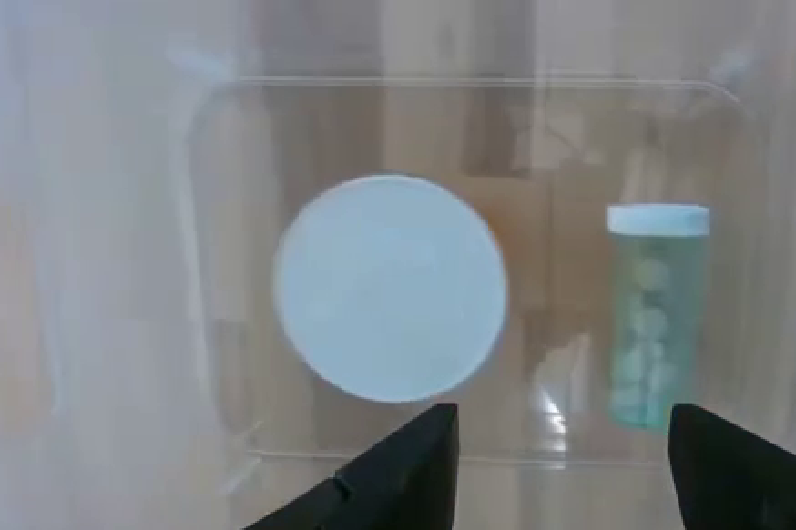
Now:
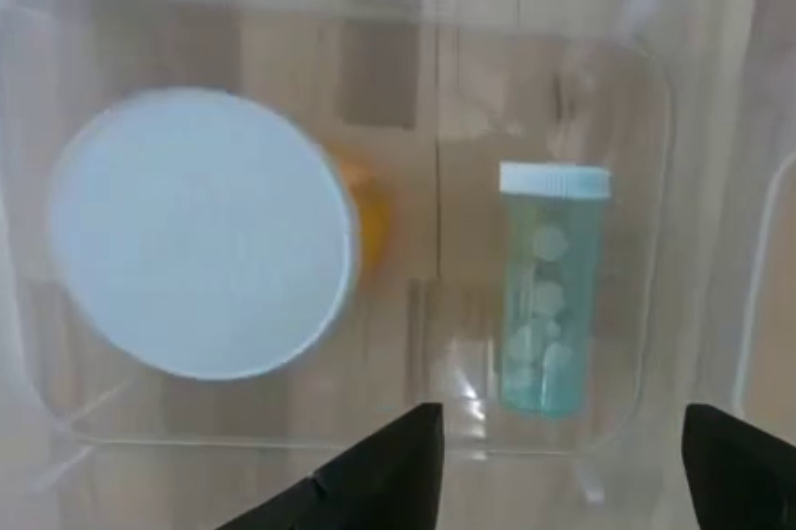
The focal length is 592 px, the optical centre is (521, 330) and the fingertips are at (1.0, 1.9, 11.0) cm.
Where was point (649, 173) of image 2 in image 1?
[742, 207]
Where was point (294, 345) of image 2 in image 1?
[454, 374]
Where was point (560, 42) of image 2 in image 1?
[658, 95]
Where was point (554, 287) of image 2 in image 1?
[658, 313]
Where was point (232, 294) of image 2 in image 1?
[410, 331]
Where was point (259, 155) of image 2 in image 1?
[431, 223]
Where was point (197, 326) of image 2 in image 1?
[383, 358]
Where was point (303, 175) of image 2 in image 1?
[464, 235]
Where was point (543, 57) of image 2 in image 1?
[643, 109]
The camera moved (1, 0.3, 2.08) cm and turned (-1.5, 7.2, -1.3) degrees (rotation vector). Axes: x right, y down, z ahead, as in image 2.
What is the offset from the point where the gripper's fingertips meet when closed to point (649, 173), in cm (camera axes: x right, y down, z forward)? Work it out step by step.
Match in image 1: (742, 207)
Lens distortion: small
With the camera's turn undone = (742, 207) rotated by (1.5, -7.2, 1.3) degrees = (664, 200)
Disparity in y = 200 − 173 = 27 px
Pixels from centre = 200 − 330 = -130 px
Depth = (focal length × move down − pixels from centre × move ahead) / disparity = (592 × 0.3 − (-130) × 2.08) / 27 = (177.6 − (-270.4)) / 27 = 448 / 27 = 16.6 cm
Right of the camera = (x − centre x) × depth / focal length = (649 − 521) × 16.6 / 592 = 3.6 cm
Down from the camera = (y − centre y) × depth / focal length = (173 − 330) × 16.6 / 592 = -4.4 cm
Offset = (right, down, depth) − fingertips = (3.6, -4.4, 16.6) − (1.0, 1.9, 11.0) = (2.6, -6.3, 5.6) cm
Between the fingers? no
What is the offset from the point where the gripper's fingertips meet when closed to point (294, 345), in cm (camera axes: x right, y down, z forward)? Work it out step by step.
Match in image 1: (454, 374)
Lens distortion: small
With the camera's turn undone = (454, 374) rotated by (1.5, -7.2, 1.3) degrees = (376, 357)
Disparity in x = 376 − 294 = 82 px
Pixels from centre = 376 − 521 = -145 px
Depth = (focal length × move right − pixels from centre × move ahead) / disparity = (592 × 1 − (-145) × 2.08) / 82 = (592 − (-301.6)) / 82 = 893.6 / 82 = 10.9 cm
Right of the camera = (x − centre x) × depth / focal length = (294 − 521) × 10.9 / 592 = -4.2 cm
Down from the camera = (y − centre y) × depth / focal length = (345 − 330) × 10.9 / 592 = 0.3 cm
Offset = (right, down, depth) − fingertips = (-4.2, 0.3, 10.9) − (1.0, 1.9, 11.0) = (-5.2, -1.6, -0.1) cm
Between the fingers? no
